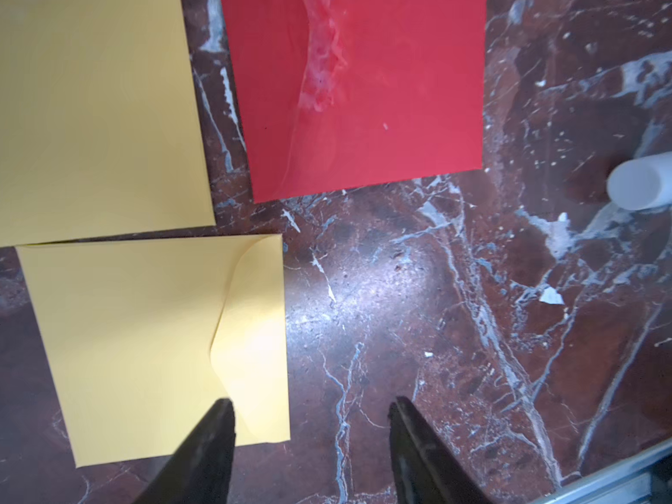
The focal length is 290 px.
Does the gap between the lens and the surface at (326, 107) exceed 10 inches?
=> Nope.
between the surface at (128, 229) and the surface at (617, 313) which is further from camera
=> The surface at (617, 313).
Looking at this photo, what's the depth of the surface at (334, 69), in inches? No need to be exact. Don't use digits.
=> Five inches.
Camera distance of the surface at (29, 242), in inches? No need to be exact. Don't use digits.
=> Four inches.
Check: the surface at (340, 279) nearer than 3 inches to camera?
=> Nope.
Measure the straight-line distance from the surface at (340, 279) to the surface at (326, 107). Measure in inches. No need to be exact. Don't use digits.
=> Three inches.
